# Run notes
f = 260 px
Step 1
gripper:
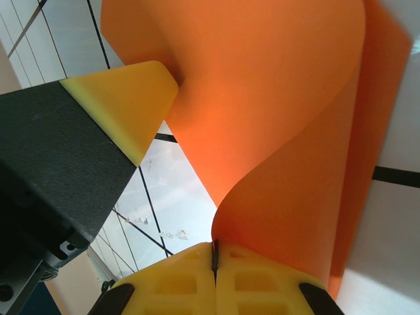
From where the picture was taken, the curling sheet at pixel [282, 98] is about 3.1 inches away.
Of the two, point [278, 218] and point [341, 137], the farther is point [278, 218].
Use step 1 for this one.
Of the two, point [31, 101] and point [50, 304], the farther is point [50, 304].
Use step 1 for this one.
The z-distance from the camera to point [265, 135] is 3.5 inches.
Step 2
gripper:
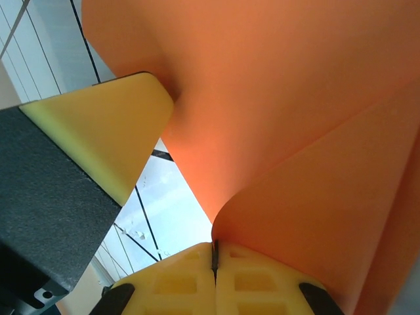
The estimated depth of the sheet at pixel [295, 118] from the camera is 2.4 inches.
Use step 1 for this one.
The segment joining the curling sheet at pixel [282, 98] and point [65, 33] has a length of 7.5 inches.
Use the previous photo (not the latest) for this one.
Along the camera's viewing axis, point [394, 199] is 2.6 inches out.
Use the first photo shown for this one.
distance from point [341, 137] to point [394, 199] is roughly 0.8 inches
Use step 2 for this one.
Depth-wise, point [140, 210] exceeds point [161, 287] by 4.7 inches.
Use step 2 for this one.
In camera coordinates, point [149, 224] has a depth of 7.1 inches.
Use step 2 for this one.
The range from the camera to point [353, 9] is 1.8 inches.
